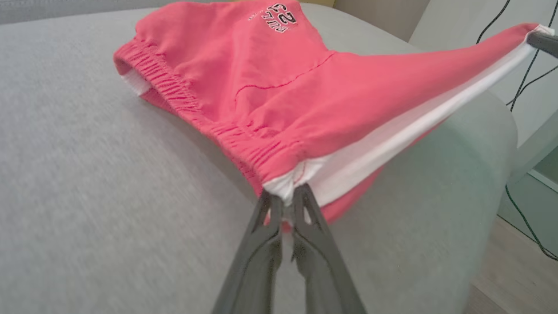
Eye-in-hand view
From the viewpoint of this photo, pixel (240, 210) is 17.0 cm away.
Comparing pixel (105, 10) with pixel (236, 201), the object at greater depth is pixel (105, 10).
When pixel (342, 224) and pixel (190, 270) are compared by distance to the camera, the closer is pixel (190, 270).
